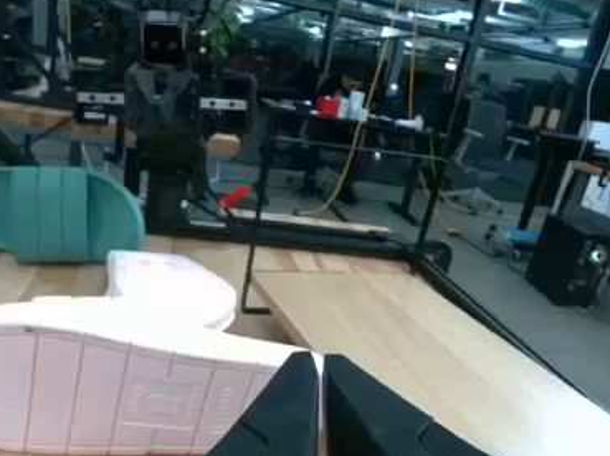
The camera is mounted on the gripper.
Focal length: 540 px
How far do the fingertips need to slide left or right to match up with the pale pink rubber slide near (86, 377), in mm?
Left by 119 mm
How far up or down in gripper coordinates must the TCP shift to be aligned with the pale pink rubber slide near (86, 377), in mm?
Down by 100 mm
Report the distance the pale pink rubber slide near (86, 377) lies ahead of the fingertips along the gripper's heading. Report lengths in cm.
16.7 cm
